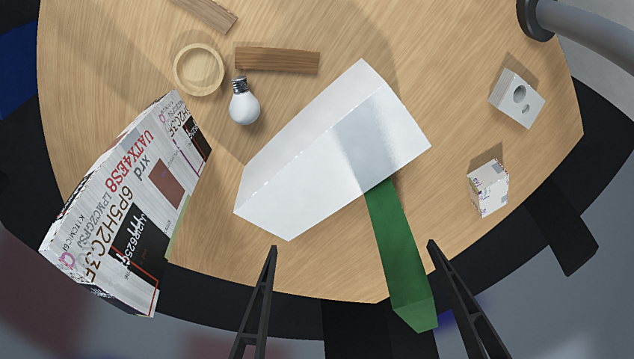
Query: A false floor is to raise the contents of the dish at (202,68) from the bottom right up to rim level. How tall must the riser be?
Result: 1.2 cm
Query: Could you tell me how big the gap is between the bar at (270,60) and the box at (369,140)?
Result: 2.1 cm
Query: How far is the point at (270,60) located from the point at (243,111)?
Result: 6.2 cm
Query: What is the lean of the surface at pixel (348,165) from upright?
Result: 90°
